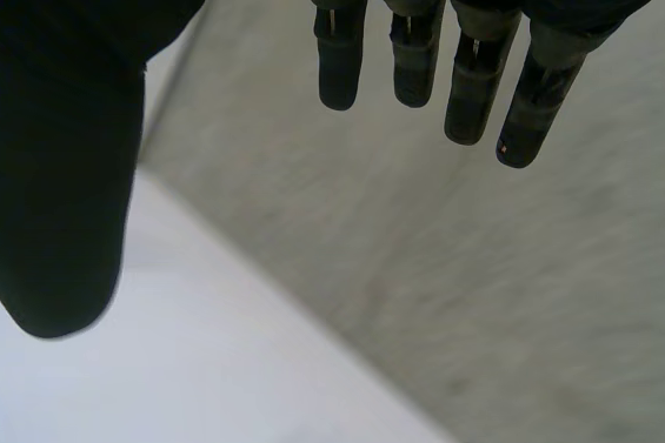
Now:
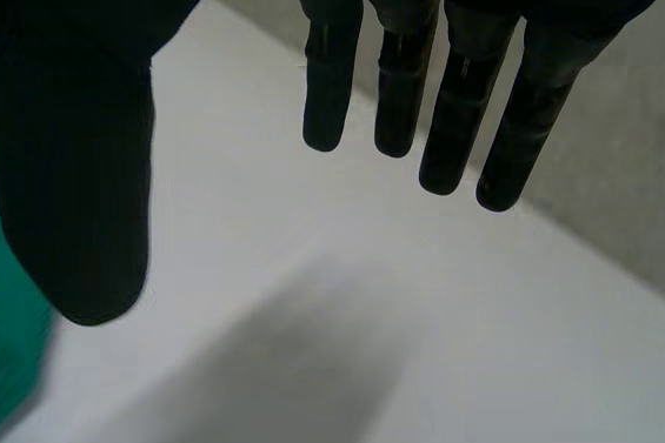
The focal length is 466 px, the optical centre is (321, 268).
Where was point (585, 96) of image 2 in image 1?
[498, 358]
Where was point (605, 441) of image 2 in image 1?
out of view
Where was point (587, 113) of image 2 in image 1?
[501, 371]
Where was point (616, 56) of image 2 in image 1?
[520, 331]
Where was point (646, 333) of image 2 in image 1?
out of view
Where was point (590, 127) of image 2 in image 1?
[503, 384]
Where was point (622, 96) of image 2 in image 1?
[526, 363]
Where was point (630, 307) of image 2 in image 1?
out of view
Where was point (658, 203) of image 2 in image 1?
out of view
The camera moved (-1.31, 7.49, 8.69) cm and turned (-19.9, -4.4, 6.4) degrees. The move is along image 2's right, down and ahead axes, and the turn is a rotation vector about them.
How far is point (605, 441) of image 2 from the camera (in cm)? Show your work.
Same point in image 1: out of view, so can't triangulate
Depth by eye ≈ 41.3 cm
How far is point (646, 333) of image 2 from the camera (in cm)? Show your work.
Same point in image 1: out of view, so can't triangulate
Depth by eye ≈ 52.0 cm
